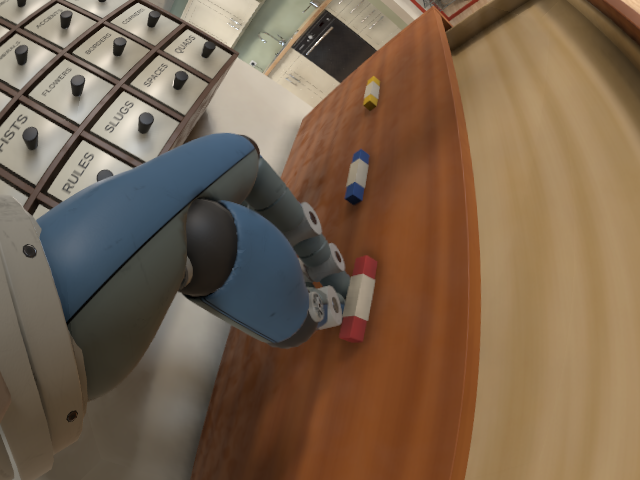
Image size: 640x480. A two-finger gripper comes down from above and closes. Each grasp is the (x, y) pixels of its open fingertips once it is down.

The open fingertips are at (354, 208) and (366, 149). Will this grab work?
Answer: Yes

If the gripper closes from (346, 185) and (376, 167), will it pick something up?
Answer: Yes

